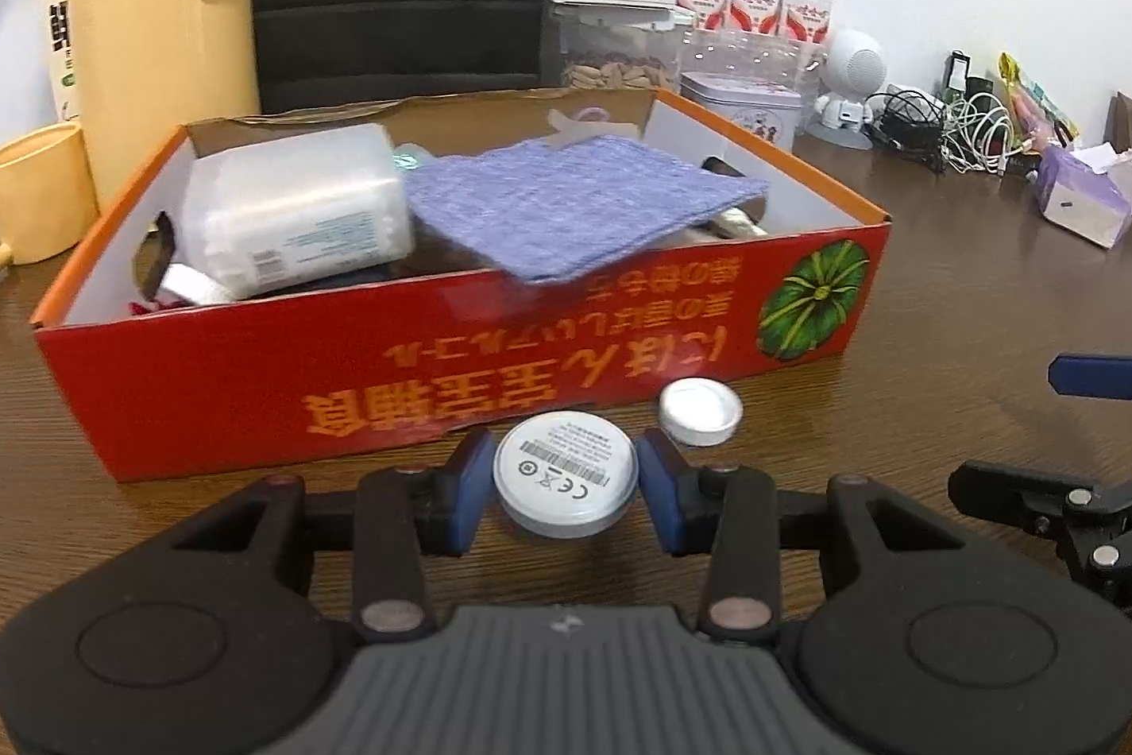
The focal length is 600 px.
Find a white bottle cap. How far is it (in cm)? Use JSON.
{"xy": [700, 414], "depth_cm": 21.3}
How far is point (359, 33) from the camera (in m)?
0.430
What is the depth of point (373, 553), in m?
0.072
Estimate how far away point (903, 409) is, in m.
0.233
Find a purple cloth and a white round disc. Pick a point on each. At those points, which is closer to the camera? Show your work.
Purple cloth: at (573, 207), depth: about 19.2 cm
White round disc: at (565, 475), depth: about 13.4 cm
Compare the depths: 13.4 < 19.2
Closer: white round disc
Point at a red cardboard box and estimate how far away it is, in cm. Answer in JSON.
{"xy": [255, 394], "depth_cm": 16.4}
